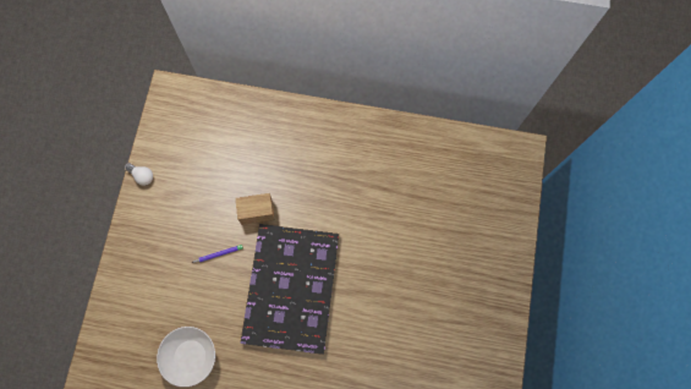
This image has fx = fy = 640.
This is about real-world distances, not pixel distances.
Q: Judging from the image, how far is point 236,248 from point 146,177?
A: around 0.215 m
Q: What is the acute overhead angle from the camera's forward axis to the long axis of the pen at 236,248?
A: around 69°
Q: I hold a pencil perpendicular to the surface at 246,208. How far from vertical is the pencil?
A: around 0°
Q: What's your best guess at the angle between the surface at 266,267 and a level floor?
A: around 0°
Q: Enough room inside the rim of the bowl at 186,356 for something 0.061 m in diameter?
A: yes
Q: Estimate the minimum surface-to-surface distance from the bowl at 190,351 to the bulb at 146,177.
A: around 0.278 m
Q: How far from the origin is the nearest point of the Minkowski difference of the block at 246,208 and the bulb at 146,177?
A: around 0.168 m
